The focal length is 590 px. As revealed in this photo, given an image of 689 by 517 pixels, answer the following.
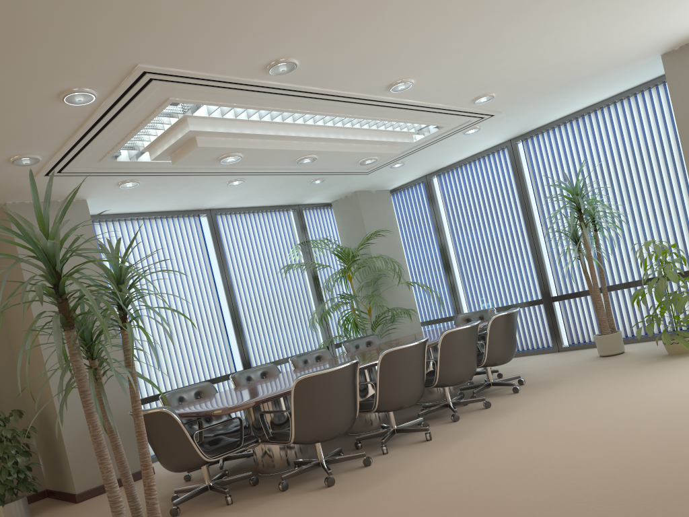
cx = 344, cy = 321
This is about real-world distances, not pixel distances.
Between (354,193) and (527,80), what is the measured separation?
388 cm

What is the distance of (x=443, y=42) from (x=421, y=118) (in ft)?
5.98

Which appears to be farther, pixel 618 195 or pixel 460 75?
pixel 618 195

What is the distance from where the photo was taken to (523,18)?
440cm

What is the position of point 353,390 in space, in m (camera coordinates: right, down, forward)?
(0.07, 0.54, 4.60)

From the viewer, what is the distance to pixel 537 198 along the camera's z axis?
27.0 ft

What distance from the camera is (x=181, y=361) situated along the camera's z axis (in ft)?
25.2

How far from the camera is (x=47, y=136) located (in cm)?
451

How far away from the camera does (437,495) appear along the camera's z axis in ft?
11.9

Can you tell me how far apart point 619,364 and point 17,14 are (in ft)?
20.0

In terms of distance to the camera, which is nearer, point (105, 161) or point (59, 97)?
point (59, 97)

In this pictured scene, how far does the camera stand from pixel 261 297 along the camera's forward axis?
28.5ft

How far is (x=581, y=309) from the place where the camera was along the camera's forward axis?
26.5 ft

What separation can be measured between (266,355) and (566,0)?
5818 millimetres

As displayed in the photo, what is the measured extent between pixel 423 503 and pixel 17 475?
13.5ft

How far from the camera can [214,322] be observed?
813 cm

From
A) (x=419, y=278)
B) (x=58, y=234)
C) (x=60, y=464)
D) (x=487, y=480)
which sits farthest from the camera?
(x=419, y=278)

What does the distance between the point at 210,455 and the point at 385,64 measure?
332 cm

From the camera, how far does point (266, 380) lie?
5913 mm

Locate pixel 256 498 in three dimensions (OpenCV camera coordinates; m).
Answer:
(-0.68, 1.35, 4.53)

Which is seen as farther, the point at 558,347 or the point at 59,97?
the point at 558,347

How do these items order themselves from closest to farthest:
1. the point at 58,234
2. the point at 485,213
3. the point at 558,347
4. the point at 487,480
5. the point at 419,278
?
the point at 58,234 < the point at 487,480 < the point at 558,347 < the point at 485,213 < the point at 419,278

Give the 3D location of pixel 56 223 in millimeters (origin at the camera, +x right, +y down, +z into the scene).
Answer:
(-1100, -374, 2269)
